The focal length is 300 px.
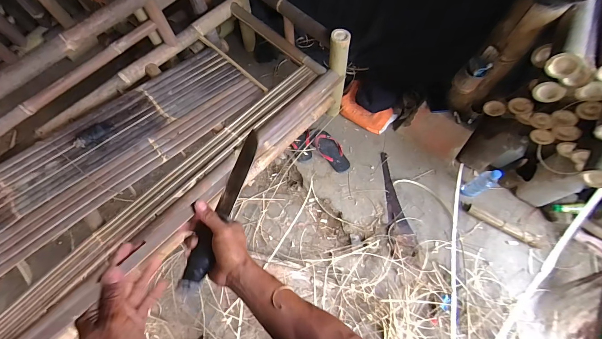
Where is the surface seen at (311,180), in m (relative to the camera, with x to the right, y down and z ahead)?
(0.050, 0.052, 1.346)

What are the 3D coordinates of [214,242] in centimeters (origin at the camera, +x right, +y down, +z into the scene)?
(-12.8, 10.7, 43.7)

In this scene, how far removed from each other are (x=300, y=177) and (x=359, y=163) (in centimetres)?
28.5

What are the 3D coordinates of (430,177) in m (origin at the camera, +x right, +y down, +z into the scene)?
(0.582, 0.037, 1.333)

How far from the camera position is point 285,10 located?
3.853ft

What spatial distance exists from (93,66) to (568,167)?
173.6 centimetres

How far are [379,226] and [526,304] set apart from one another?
569 millimetres

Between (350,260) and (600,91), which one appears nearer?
(600,91)

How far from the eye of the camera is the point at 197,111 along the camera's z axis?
115.4 cm

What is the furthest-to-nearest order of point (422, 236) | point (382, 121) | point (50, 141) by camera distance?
1. point (382, 121)
2. point (422, 236)
3. point (50, 141)

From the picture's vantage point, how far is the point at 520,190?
50.63 inches

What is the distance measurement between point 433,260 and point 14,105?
1613mm

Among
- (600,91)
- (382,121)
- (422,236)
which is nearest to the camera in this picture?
(600,91)

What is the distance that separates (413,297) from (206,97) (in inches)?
44.84

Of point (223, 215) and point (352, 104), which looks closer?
point (223, 215)

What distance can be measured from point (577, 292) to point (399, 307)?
1.863 feet

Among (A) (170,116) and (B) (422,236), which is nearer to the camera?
(A) (170,116)

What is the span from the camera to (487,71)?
1006 mm

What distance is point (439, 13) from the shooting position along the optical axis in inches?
45.01

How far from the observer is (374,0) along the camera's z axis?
4.233 ft

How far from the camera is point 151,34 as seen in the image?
1190 millimetres

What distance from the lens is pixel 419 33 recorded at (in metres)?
1.221

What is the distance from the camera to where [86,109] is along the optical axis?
113.9 centimetres
